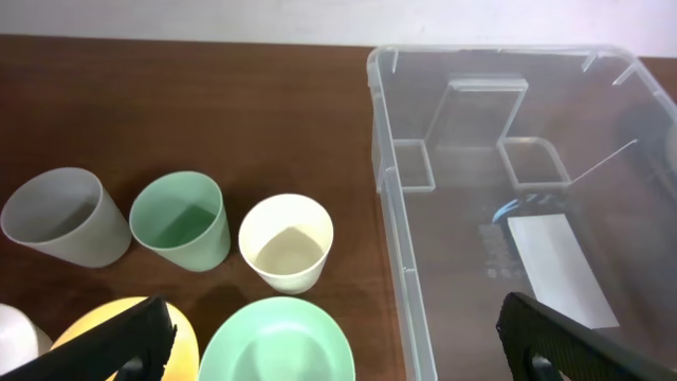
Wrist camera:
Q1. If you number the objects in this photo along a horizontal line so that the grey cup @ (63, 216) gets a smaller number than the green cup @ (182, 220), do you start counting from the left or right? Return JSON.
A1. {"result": "left"}

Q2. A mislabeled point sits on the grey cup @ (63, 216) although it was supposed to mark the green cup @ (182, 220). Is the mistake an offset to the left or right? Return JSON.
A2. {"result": "left"}

